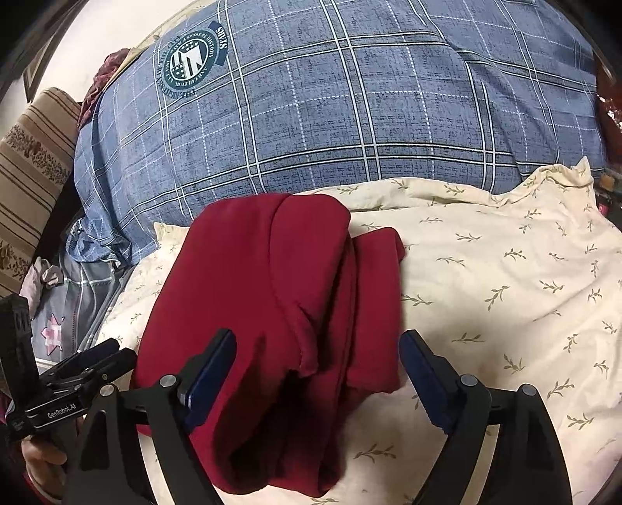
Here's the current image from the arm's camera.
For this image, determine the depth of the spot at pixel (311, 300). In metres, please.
around 0.141 m

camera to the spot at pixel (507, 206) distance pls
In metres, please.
around 0.214 m

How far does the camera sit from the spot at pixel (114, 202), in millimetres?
around 387 mm

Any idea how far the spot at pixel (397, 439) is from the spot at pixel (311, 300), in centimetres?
around 10.1 cm

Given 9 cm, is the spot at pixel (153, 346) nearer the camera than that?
nope

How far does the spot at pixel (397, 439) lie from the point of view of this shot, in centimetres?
around 10.5 cm

